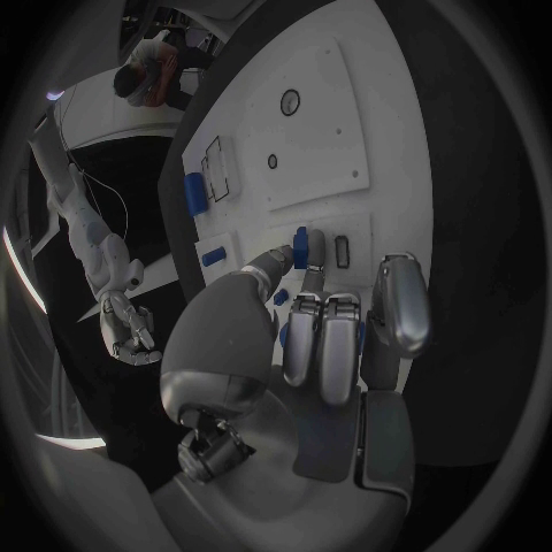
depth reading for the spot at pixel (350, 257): 120 mm
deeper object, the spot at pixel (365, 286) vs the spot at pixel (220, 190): The spot at pixel (220, 190)
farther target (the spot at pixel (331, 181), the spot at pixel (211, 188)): The spot at pixel (211, 188)
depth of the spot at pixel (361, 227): 106 mm
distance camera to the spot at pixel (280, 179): 139 mm
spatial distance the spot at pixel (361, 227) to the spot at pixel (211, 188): 206 mm
